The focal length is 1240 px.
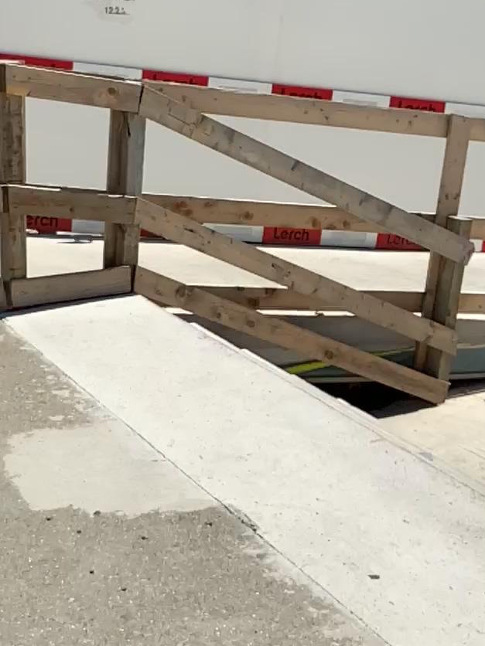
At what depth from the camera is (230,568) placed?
3.05m

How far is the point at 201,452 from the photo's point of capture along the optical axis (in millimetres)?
3798

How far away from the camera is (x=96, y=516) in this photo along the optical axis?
3.35 meters

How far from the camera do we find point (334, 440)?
3.90 meters

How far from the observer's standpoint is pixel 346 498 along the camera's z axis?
3.46 m

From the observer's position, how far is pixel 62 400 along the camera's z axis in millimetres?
4293
